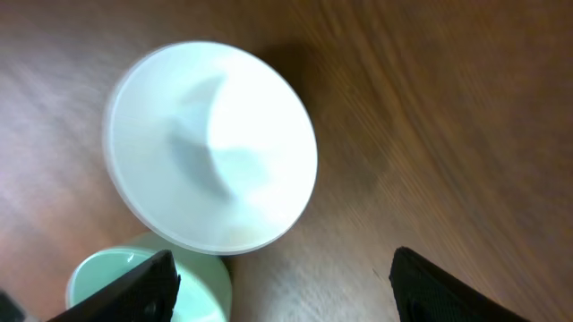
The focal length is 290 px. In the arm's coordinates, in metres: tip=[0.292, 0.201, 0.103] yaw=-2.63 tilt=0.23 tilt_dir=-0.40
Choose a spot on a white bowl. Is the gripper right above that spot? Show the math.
White bowl: pixel (210, 156)
Spot straight below the gripper: (302, 191)
Error right in the image ≈ -0.070 m
Error up in the image ≈ 0.004 m
Image right, in the arm's axes = (cos(yaw), sin(yaw)) = (cos(-2.63), sin(-2.63)) = (-0.872, -0.490)
Image up, in the arm's axes = (-sin(yaw), cos(yaw)) = (0.490, -0.872)
Move = error right × image right + error up × image up = -0.070 × (-0.872, -0.490) + 0.004 × (0.490, -0.872) = (0.063, 0.031) m
Target = tip + move = (0.292, 0.201) + (0.063, 0.031) = (0.355, 0.232) m
Length of the move = √(0.063² + 0.031²) = 0.070 m
Lined up (within 0.02 m)? 0.070 ≥ 0.02, so no
